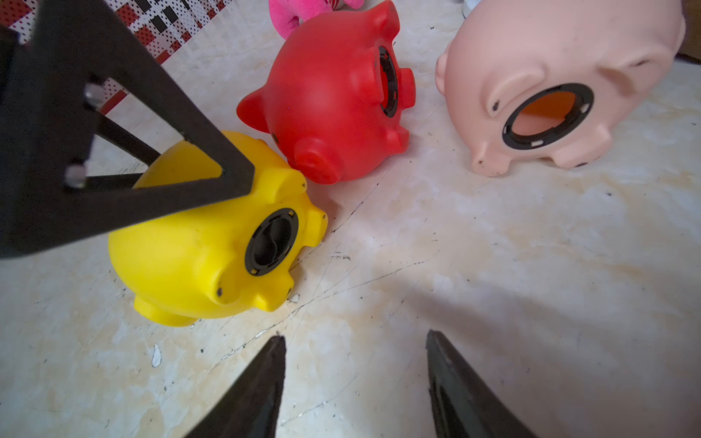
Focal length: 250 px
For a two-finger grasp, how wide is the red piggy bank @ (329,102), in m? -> 0.138 meters
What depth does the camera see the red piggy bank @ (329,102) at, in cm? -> 15.0 centimeters
